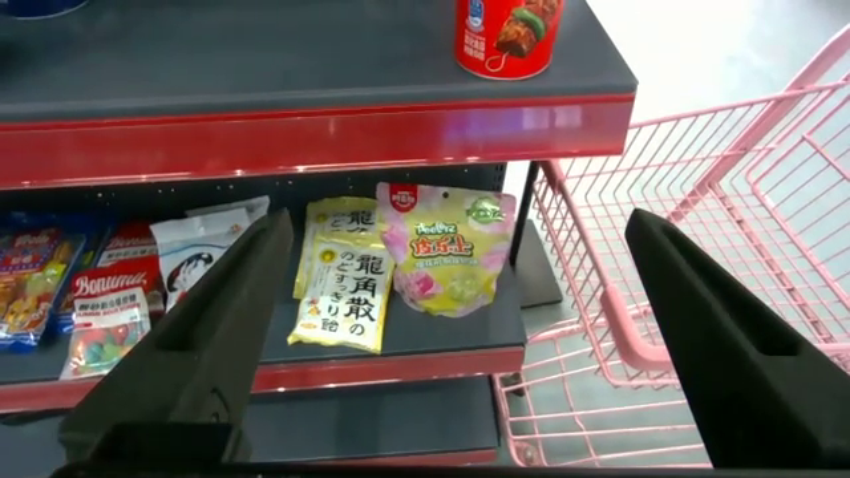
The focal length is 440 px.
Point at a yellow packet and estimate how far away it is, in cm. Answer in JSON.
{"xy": [347, 291], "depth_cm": 63.5}
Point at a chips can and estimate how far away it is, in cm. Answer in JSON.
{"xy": [506, 28], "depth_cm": 25.1}
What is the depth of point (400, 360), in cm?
61.0
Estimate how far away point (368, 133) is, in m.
0.278
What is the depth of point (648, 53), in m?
2.071
